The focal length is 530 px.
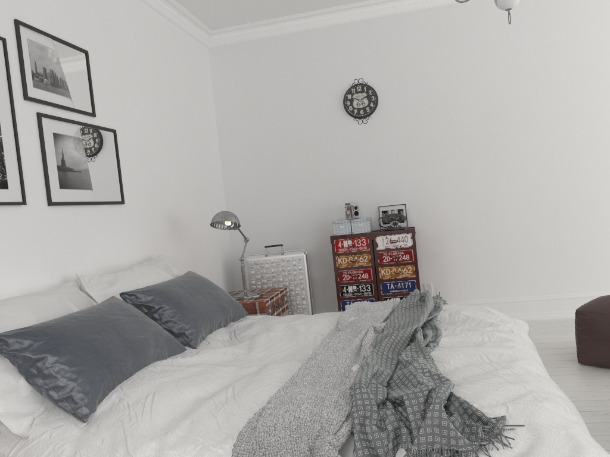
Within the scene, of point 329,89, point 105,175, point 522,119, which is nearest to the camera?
point 105,175

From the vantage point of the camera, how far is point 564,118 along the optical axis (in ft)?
15.1

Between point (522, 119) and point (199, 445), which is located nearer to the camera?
point (199, 445)

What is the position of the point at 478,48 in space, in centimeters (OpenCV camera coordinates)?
(154, -161, 471)

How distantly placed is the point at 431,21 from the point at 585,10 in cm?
128

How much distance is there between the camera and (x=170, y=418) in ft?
6.10

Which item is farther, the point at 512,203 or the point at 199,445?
the point at 512,203

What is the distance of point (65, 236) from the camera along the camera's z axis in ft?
9.40

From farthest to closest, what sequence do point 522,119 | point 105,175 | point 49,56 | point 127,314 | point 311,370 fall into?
1. point 522,119
2. point 105,175
3. point 49,56
4. point 127,314
5. point 311,370

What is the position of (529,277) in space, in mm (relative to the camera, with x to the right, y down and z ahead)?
(2011, 439, 4723)

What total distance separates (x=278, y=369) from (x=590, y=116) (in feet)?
12.5

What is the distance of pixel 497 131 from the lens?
15.5 ft

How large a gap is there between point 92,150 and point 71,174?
0.27m

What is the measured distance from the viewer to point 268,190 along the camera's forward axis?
17.0 feet

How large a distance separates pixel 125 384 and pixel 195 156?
9.54 ft

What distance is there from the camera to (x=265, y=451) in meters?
1.54

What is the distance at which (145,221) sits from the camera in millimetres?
3710

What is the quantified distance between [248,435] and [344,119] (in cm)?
381

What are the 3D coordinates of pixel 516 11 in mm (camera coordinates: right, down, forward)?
(1848, -1906, 4624)

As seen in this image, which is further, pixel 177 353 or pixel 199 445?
pixel 177 353

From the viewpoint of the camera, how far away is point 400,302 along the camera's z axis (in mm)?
3184

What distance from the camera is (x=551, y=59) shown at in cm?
459

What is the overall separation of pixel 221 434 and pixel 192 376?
515mm
